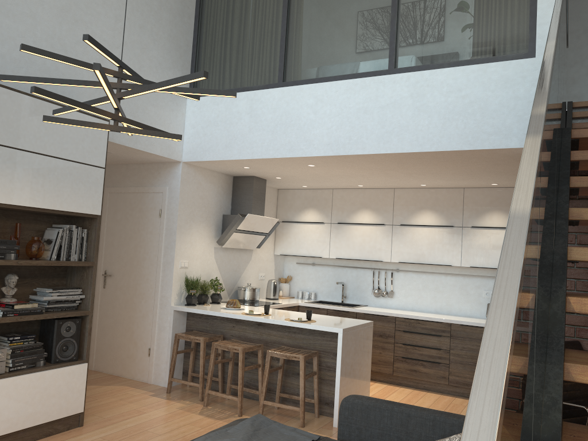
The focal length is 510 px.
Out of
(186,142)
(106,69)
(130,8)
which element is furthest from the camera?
(186,142)

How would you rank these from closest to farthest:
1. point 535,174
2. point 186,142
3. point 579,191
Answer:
1. point 535,174
2. point 579,191
3. point 186,142

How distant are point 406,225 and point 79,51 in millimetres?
4132

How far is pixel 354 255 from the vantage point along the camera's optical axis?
6.70 metres

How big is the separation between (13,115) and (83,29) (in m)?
1.28

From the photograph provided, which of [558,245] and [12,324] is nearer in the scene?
[558,245]

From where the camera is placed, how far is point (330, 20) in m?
4.86

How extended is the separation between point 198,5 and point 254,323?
3520 mm

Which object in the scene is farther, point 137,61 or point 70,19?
point 137,61

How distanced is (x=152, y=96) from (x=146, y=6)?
87 cm

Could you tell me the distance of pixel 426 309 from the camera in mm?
6511

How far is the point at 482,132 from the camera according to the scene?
4062 mm

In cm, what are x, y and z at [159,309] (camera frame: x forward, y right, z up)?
(549, -145, -96)

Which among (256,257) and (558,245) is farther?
(256,257)

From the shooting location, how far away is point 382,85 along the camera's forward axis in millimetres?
4499

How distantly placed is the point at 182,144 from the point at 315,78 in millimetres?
1649

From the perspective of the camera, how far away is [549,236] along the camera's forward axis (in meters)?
1.44

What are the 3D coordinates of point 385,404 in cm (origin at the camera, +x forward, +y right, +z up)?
(293, 53, -106)

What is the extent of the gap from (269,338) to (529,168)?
4528 mm

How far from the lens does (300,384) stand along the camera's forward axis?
174 inches

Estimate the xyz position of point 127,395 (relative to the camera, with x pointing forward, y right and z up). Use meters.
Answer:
(4.98, -1.63, -1.71)

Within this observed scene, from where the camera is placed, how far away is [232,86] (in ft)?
17.5

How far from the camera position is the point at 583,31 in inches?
294
